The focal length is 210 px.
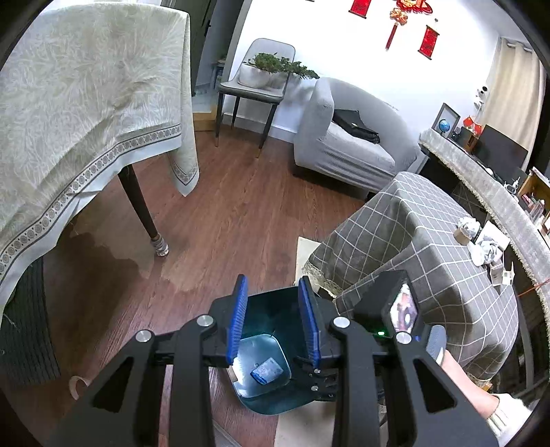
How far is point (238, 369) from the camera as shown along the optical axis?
1.581ft

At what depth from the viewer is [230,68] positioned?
4.342ft

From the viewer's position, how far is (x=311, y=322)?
0.264ft

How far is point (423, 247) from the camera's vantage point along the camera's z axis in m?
0.23

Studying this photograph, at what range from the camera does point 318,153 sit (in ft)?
3.68

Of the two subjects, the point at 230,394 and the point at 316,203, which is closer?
the point at 230,394

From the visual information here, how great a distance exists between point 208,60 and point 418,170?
9.336 feet

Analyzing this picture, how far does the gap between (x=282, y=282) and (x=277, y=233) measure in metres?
0.24

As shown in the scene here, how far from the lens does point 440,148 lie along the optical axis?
47.33 inches

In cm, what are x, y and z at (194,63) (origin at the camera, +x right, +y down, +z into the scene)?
(-97.0, -201.8, 188.2)

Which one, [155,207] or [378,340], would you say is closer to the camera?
[378,340]

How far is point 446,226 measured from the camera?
0.30m

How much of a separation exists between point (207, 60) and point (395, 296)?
316.2 centimetres

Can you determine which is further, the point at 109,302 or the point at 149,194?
the point at 149,194

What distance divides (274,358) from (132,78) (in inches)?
28.54

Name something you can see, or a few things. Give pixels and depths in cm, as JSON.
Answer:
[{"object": "teal bin", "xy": [270, 300], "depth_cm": 42.7}, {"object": "wooden floor", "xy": [223, 213], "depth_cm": 91.5}, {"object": "desk", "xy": [413, 223], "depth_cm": 26.1}]

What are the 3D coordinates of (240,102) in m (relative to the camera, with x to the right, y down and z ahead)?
(-0.272, -1.041, 1.519)

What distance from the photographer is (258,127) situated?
5.402 feet
